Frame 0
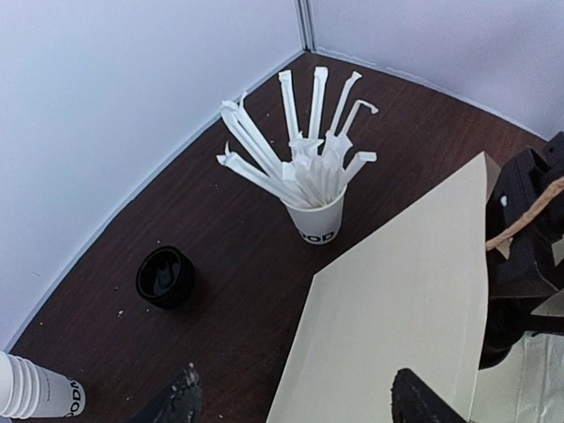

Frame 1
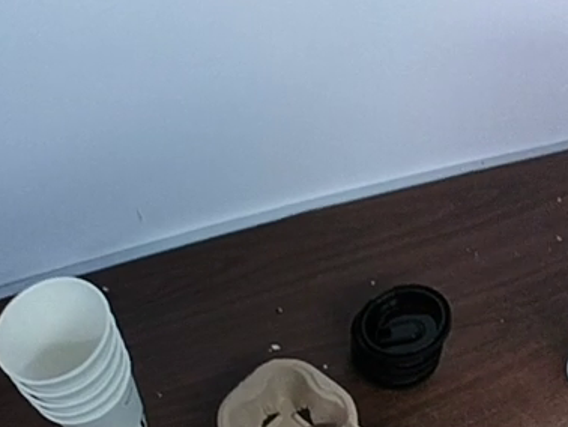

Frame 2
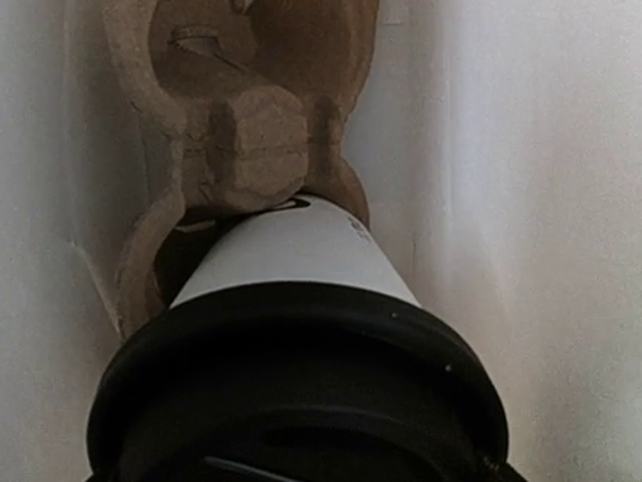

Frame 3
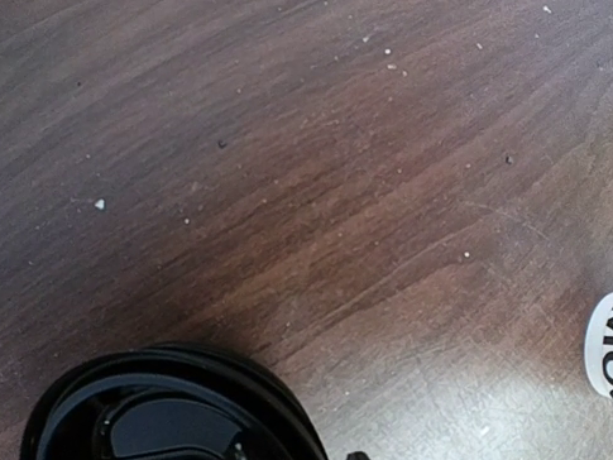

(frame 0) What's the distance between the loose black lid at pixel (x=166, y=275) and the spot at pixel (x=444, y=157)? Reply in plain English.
Straight line: 502 mm.
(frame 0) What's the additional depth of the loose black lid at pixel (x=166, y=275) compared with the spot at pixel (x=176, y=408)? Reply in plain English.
Approximately 370 mm.
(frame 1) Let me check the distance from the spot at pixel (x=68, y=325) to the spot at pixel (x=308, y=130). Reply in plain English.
Looks like 370 mm.
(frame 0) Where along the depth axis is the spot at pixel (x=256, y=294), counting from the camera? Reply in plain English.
I'd say 435 mm.
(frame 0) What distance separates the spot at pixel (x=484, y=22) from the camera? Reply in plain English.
About 465 mm.
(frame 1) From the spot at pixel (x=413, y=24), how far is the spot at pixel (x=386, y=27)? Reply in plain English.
Looks like 37 mm.
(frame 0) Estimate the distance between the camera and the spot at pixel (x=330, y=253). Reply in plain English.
447 mm from the camera.
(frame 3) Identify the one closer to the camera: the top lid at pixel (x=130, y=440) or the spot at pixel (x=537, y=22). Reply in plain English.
The nearer one is the top lid at pixel (x=130, y=440).
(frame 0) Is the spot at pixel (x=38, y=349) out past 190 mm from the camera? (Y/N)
Y
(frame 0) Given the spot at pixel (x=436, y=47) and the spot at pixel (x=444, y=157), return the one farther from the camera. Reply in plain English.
That's the spot at pixel (x=436, y=47).
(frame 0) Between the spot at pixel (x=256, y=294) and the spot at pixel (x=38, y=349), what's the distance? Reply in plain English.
Around 452 mm.
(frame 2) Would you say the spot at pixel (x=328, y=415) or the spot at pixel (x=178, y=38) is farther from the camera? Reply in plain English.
the spot at pixel (x=178, y=38)
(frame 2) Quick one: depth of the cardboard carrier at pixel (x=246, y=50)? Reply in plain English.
Close to 166 mm.
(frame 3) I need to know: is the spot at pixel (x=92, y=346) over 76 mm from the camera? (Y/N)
Y
